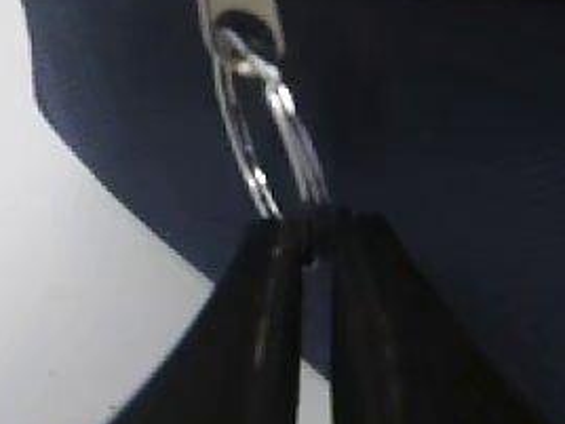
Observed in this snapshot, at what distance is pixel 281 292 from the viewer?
3.96 inches

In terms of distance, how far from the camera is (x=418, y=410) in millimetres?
82

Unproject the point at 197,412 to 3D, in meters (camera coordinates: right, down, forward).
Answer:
(-0.006, 0.015, 0.082)

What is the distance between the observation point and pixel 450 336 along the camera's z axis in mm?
92

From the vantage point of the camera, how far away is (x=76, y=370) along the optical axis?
19.0 centimetres

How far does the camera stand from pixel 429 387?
0.085 metres

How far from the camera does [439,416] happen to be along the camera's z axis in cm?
8.0

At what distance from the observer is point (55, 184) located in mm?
218

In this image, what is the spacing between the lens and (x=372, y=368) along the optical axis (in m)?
0.089

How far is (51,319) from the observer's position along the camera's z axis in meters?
0.197
